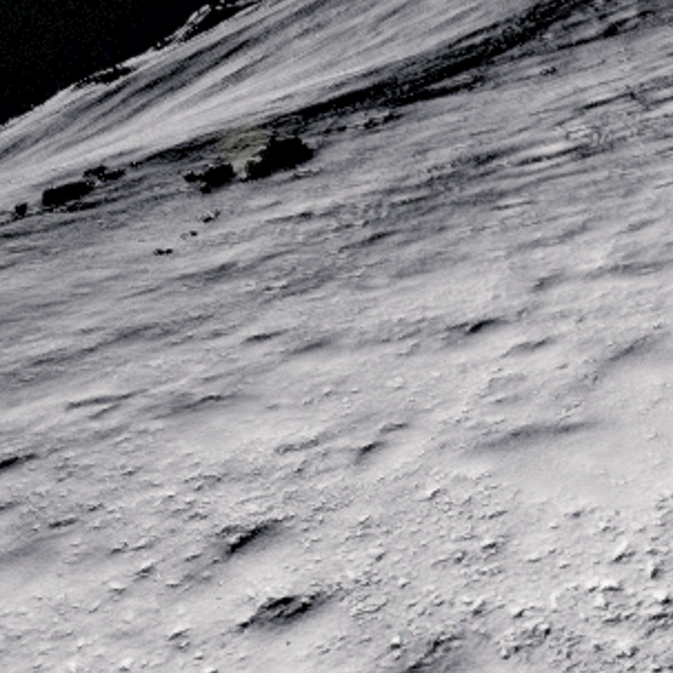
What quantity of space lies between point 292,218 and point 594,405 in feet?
40.7

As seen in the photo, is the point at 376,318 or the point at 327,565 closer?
the point at 327,565

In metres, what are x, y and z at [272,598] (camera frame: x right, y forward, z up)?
(-0.45, 5.17, -1.81)

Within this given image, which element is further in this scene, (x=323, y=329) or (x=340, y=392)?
(x=323, y=329)

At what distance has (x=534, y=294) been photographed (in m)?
9.48

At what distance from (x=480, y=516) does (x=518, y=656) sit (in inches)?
53.0

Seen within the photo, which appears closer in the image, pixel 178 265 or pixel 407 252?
pixel 407 252

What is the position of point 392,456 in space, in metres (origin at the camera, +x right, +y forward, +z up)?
(0.51, 6.56, -1.06)

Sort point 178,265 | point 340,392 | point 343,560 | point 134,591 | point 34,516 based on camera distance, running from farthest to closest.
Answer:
point 178,265, point 340,392, point 34,516, point 134,591, point 343,560

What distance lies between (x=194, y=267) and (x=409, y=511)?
36.2ft

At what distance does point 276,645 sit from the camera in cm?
472

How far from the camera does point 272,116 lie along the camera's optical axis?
3238cm

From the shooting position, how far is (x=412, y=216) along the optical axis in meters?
15.1

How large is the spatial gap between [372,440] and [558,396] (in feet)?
5.91

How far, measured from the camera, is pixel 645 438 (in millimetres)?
5624

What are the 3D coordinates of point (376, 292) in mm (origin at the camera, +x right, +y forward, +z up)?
(636, 11197, 737)

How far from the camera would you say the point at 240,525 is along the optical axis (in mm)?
6152

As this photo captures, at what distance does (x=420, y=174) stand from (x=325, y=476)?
13716 mm

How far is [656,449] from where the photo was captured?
544cm

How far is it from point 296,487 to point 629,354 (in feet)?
11.5

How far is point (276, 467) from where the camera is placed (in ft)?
22.7

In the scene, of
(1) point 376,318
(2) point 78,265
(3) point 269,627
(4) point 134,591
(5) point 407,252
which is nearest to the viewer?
(3) point 269,627

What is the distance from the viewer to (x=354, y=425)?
7.31m
